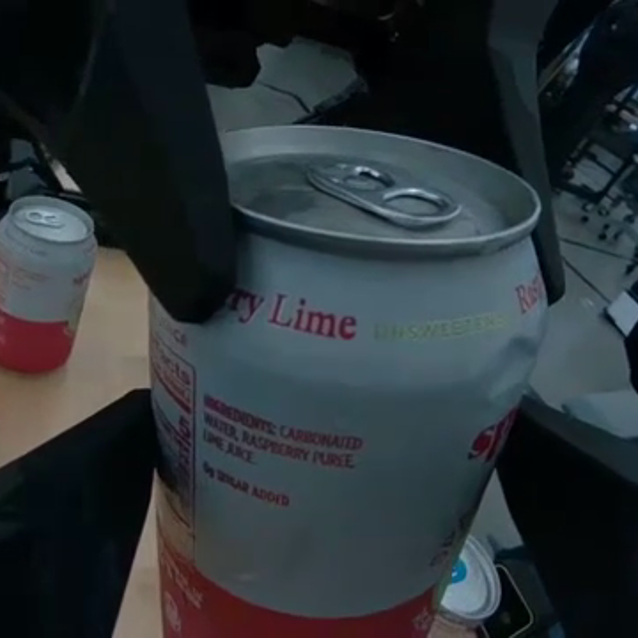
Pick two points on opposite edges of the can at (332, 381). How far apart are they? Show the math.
Real span ≈ 5.5 cm
Opposite edges: (153, 381), (527, 381)
Span in pixels = 527 - 153 = 374 px
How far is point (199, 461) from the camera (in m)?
0.09
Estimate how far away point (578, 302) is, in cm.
386.7
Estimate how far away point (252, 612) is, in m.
0.10
